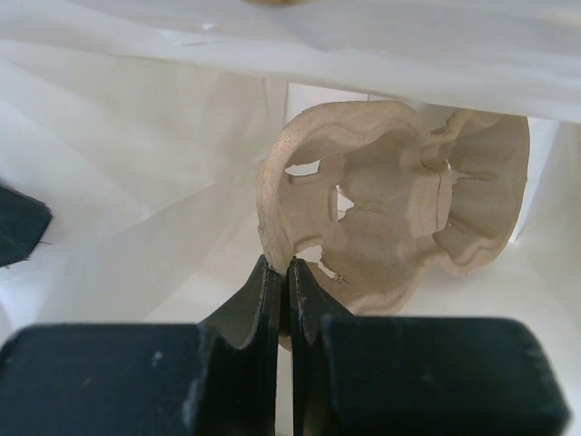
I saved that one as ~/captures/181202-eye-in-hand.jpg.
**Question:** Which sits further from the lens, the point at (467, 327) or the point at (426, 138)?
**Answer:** point at (426, 138)

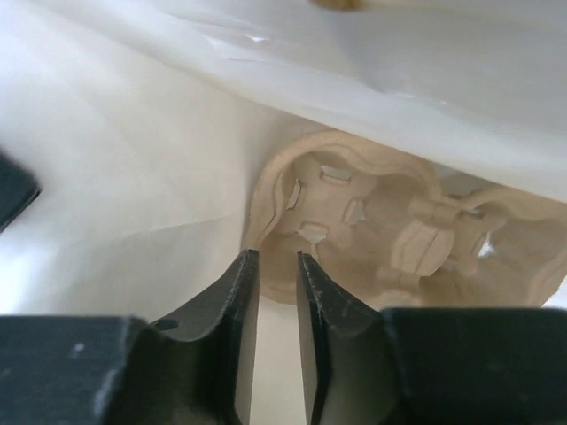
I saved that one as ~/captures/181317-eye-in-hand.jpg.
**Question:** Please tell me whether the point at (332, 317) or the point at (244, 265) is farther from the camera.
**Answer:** point at (244, 265)

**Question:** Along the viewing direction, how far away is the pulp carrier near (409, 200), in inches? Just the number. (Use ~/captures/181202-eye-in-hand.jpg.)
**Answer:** 6.7

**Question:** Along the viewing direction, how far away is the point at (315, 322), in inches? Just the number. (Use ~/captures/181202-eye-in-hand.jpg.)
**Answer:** 3.2

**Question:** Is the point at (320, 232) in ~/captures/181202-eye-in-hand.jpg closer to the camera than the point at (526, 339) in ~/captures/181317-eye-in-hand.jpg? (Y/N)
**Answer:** N

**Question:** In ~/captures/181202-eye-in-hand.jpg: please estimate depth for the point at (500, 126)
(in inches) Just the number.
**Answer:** 7.8

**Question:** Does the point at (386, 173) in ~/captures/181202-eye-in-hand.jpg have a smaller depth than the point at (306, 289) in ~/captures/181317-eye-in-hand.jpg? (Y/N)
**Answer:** N

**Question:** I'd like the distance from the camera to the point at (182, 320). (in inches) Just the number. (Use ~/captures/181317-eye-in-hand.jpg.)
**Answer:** 2.9

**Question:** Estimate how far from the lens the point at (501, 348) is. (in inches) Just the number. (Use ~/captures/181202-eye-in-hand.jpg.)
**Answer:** 1.3

